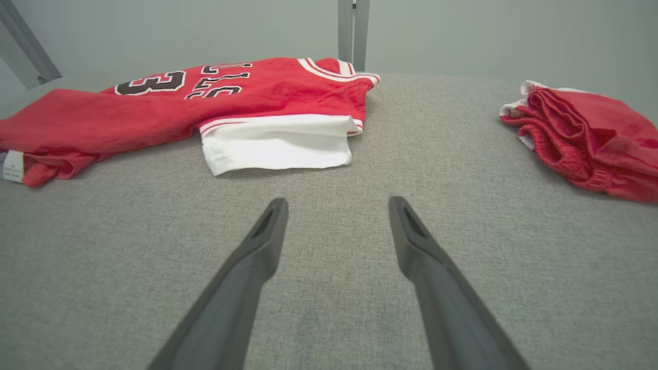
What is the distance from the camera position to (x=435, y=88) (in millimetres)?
366

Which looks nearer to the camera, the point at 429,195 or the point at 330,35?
the point at 429,195

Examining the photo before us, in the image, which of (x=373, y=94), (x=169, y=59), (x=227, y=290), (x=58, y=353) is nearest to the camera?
(x=227, y=290)

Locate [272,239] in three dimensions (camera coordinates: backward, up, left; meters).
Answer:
(-0.086, -0.019, 0.019)

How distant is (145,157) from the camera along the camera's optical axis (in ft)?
0.839

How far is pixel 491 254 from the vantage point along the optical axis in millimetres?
183

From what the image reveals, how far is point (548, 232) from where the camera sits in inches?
7.59

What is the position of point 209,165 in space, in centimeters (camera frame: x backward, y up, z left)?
(-23.2, 1.7, 10.8)

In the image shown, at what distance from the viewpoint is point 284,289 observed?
172 mm

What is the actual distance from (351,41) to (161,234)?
2.182 ft

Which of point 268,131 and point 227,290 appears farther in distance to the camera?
point 268,131

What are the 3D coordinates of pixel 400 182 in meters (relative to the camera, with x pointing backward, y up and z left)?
(-0.227, 0.001, -0.065)

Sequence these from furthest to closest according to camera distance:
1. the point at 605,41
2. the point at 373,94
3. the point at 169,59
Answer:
the point at 169,59 → the point at 605,41 → the point at 373,94

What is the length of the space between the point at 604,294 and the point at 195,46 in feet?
3.073

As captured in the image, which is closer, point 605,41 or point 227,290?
point 227,290

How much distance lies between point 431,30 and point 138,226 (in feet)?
2.399

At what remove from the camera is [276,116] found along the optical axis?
10.04 inches

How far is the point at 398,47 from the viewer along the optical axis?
67.0cm

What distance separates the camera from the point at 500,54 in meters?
0.647

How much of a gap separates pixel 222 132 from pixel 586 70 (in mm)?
921

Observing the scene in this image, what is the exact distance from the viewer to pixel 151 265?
184 millimetres

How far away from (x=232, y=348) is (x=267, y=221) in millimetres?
42

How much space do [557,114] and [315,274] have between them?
0.883 ft
